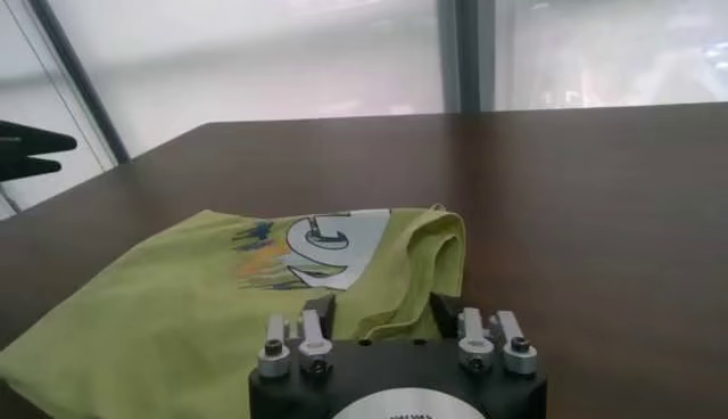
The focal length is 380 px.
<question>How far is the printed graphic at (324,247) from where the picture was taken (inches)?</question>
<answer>12.3</answer>
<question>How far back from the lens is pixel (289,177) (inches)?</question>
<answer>19.7</answer>
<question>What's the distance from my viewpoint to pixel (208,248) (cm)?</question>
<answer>33.6</answer>
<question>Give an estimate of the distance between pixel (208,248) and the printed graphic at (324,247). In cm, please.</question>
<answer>11.0</answer>
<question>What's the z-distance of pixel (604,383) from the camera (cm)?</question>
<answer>19.4</answer>
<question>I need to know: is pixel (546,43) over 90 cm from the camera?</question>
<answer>nope</answer>
